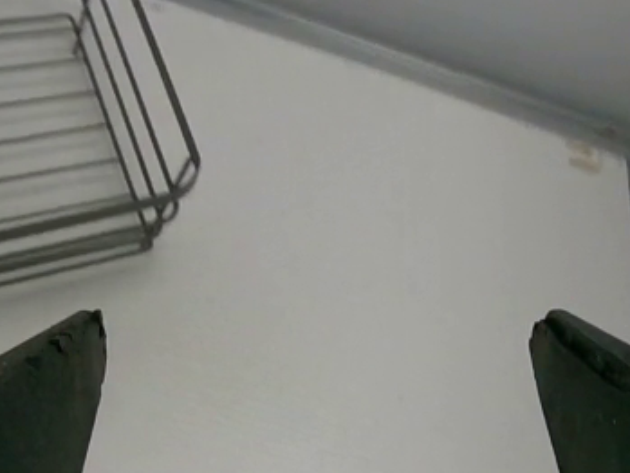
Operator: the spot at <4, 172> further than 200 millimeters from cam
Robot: Yes
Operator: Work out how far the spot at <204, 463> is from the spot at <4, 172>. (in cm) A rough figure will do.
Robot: 23 centimeters
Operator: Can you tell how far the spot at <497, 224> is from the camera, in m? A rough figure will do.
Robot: 0.56 meters
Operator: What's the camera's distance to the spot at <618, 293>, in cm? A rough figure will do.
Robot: 56 centimeters
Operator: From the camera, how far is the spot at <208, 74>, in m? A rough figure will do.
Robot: 0.56 meters
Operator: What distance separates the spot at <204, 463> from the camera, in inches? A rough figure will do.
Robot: 16 inches
